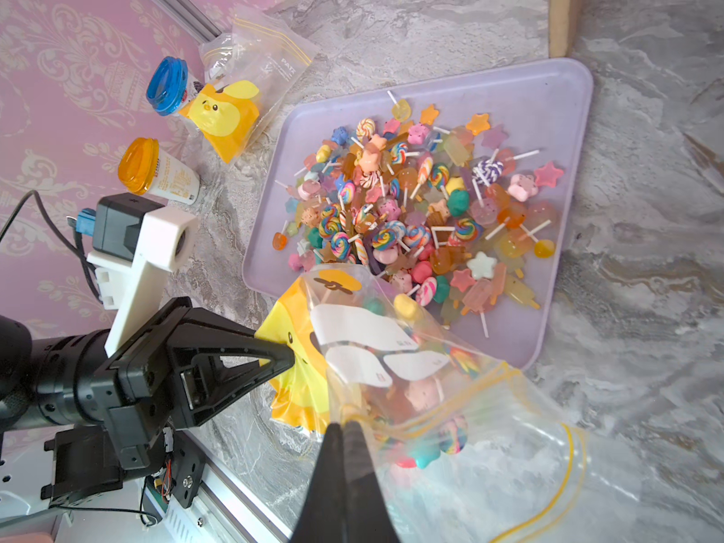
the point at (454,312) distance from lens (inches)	11.5
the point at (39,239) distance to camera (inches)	20.5
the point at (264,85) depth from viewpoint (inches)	17.3
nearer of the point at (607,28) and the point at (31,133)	point at (607,28)
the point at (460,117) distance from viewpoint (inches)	12.9
